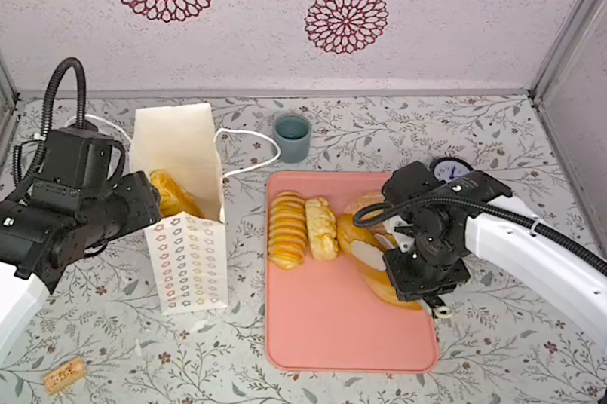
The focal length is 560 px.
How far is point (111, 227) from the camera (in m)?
0.632
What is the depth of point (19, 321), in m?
0.445
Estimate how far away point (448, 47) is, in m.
1.206
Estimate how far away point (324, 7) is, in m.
1.127
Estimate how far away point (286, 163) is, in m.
1.114
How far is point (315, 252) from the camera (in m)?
0.946
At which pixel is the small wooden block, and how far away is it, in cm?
(74, 371), 84.6 cm
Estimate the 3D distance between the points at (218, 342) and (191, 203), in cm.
23.6
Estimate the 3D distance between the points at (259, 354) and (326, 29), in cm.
65.6
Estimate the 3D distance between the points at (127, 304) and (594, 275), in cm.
68.6
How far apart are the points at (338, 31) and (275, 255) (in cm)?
50.1
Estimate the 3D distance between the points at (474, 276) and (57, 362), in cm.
69.9
